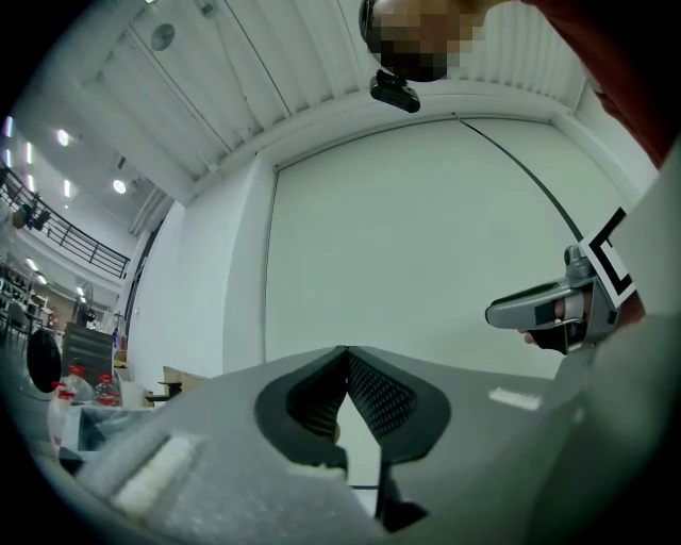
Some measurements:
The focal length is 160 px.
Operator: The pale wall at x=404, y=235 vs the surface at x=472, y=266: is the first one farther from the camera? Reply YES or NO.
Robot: YES.
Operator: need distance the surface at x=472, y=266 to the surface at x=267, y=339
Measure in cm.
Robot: 91.4 centimetres.
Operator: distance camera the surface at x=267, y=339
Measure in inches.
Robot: 25.8 inches.
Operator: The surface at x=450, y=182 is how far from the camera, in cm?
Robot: 69.8 centimetres.
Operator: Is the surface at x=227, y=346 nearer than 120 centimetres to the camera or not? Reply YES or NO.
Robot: YES.
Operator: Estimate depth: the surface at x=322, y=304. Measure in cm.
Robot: 64.5 centimetres.
